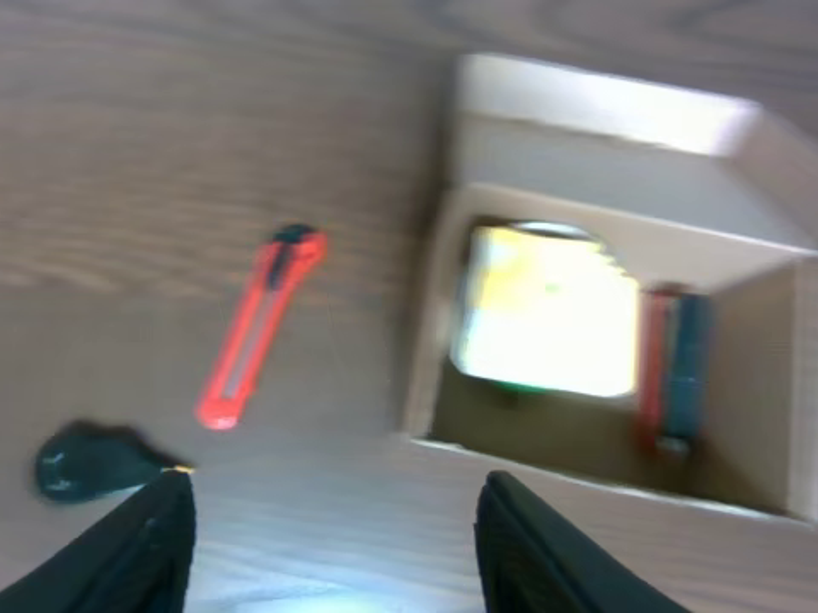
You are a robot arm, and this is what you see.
Input: To push the roll located at <549, 324> off the farther of the photo's left and right edges, which side of it do I poke, right or left?
Output: right
Input: If the orange-red box cutter located at <261, 329> and the roll located at <549, 324> were swept leftward together in the camera's view, which of the roll located at <549, 324> or the orange-red box cutter located at <261, 329> would be at the back, liable to be bumped from behind?
Output: the roll
Input: Which side should I shove the container located at <583, 464> from, left or right, so it slides out of the frame across the closer side edge?
Output: left
